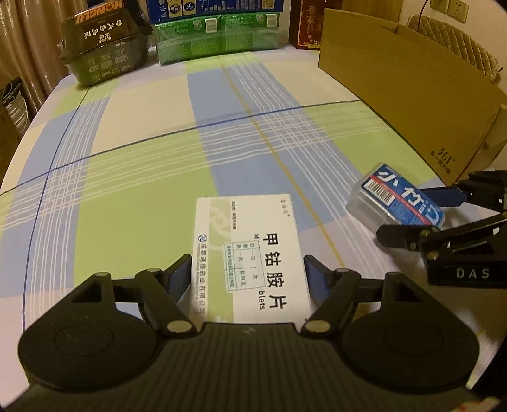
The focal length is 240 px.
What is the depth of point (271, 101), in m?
0.308
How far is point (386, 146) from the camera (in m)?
0.257
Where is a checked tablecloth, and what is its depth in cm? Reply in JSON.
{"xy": [142, 189], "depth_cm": 21.3}
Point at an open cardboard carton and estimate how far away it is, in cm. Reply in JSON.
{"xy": [411, 95], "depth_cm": 22.2}
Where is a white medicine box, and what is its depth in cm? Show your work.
Pixel: (250, 253)
Opposite edges: (192, 260), (303, 262)
Apparent size = √((303 − 192)² + (262 − 260)²) = 111 px
Actual size ≈ 6.6 cm
Distance from the camera = focal length × actual size ÷ apparent size = 240 × 6.6 ÷ 111 = 14.3 cm
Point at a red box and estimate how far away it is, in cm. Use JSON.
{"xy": [307, 28], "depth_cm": 41.4}
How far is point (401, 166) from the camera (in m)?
0.236
